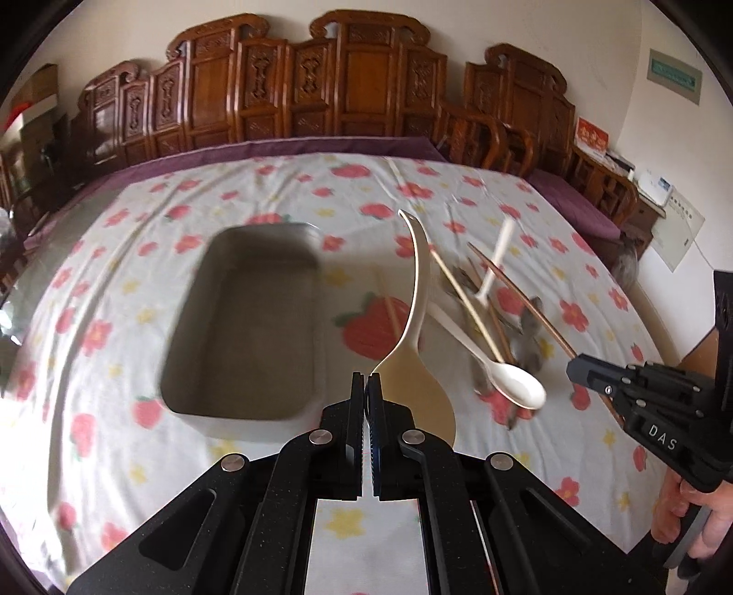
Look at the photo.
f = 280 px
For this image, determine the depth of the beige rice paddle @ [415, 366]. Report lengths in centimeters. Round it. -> It's roughly 15 cm from the lens.
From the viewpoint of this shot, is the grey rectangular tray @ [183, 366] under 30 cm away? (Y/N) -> Y.
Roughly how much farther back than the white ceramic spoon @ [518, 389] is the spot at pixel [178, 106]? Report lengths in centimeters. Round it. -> 60 cm behind.
